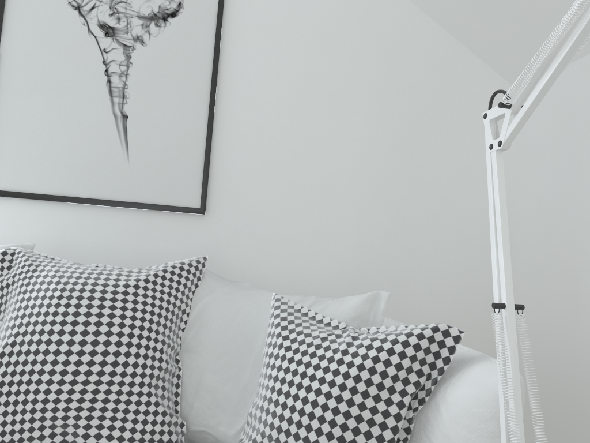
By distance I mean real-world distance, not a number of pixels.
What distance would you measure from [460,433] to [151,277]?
2.60 feet

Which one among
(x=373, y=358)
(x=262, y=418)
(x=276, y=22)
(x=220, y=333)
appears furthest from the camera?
(x=276, y=22)

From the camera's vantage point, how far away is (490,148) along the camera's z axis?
0.57 m

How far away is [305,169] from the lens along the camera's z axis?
182 centimetres

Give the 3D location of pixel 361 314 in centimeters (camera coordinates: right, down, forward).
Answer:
(15, 21, 119)

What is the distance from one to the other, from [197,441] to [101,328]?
1.18ft

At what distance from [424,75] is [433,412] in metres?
1.38

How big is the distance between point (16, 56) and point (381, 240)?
138 cm

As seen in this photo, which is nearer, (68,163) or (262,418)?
(262,418)

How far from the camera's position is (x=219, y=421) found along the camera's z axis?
1.19 m

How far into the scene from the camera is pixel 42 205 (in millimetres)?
1662

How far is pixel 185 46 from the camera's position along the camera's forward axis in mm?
1761

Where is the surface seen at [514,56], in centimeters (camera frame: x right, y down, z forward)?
(79, -59, 183)

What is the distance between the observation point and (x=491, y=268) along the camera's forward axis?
192cm

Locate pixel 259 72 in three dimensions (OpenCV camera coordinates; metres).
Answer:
(-0.13, -0.53, 1.81)

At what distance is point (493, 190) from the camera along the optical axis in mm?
560

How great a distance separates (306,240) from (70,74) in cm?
97

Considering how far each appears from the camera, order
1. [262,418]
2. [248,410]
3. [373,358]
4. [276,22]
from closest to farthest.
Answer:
1. [373,358]
2. [262,418]
3. [248,410]
4. [276,22]

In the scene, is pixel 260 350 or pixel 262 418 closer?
pixel 262 418

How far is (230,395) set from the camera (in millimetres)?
1195

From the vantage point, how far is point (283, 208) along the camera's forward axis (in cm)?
180

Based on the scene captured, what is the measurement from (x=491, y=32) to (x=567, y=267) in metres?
0.85

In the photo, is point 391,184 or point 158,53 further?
point 391,184
